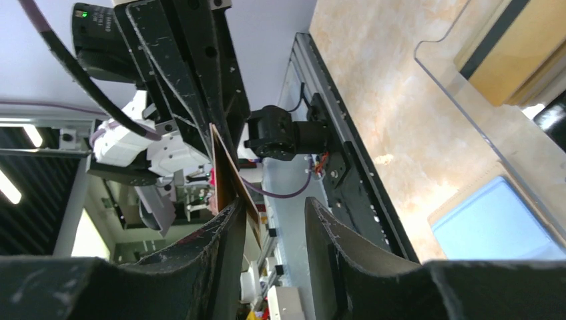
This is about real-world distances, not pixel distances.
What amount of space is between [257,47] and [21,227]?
3794 mm

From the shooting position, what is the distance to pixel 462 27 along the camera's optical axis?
26.9cm

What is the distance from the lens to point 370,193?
1.414 ft

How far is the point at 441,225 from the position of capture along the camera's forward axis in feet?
0.952

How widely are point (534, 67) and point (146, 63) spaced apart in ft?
0.854

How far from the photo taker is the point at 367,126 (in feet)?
1.406

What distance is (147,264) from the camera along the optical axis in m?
0.066

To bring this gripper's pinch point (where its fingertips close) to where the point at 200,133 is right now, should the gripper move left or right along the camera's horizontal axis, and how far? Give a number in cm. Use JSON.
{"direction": "left", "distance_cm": 4.6}

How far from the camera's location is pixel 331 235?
9.2 centimetres

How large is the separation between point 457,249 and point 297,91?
526 millimetres

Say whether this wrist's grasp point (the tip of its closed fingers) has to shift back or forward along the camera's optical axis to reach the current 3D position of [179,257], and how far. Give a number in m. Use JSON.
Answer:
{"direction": "back", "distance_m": 0.077}

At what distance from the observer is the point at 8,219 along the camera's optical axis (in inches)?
114.92

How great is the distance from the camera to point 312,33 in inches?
24.44

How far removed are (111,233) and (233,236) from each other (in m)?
5.460

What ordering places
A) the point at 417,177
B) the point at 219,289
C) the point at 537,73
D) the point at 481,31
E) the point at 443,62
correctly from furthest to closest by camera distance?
1. the point at 417,177
2. the point at 443,62
3. the point at 481,31
4. the point at 537,73
5. the point at 219,289

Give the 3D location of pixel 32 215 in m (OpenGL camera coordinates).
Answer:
(-2.896, -0.613, -3.290)

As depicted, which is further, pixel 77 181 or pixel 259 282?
pixel 77 181

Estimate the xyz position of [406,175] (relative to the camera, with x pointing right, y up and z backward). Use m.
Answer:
(0.150, -0.017, -0.349)

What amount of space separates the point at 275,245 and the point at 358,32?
687 millimetres

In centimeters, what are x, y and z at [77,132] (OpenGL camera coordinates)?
(-56.6, 8.1, -78.4)

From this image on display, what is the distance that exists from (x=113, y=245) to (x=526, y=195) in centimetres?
549.0

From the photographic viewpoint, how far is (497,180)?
0.766ft

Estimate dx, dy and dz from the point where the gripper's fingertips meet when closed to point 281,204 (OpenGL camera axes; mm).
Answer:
(-2, -105, -705)

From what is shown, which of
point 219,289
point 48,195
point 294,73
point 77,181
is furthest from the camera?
point 77,181

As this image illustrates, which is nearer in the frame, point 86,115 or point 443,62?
point 443,62

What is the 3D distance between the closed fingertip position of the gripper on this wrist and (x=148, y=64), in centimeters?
13.8

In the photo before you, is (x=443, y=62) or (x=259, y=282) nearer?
(x=443, y=62)
